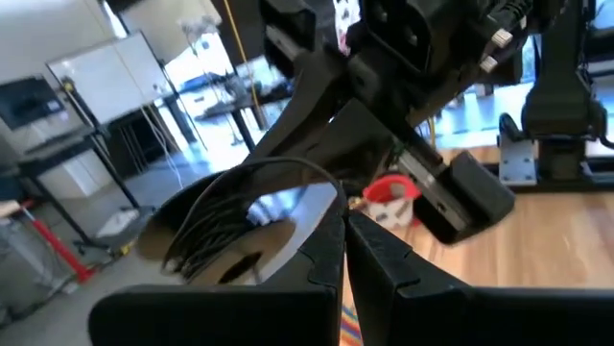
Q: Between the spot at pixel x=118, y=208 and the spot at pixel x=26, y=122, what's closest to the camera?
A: the spot at pixel x=26, y=122
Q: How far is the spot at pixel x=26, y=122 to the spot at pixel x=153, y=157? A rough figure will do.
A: 1.9m
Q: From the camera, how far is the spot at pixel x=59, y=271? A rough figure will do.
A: 2.6m
